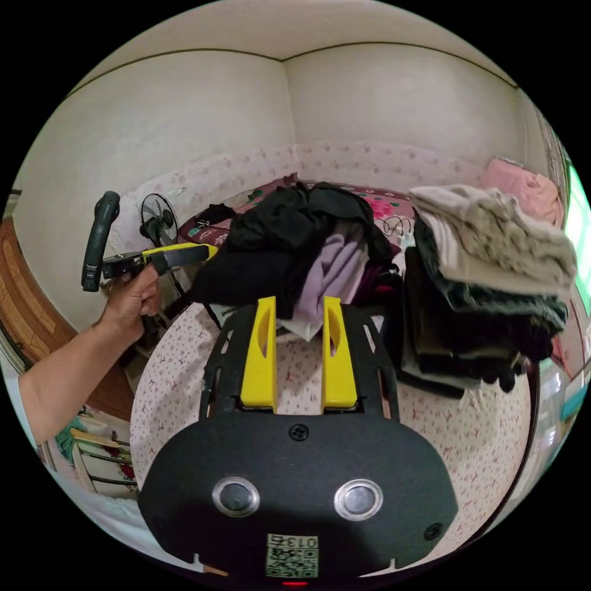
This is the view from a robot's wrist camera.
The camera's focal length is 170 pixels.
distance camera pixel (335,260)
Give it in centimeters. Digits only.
30.1
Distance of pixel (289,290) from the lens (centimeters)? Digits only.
27.1
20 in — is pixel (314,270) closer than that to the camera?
Yes
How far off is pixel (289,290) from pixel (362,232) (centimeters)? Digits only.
21.8
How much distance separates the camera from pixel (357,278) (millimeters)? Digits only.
327
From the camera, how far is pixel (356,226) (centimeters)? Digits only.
33.8
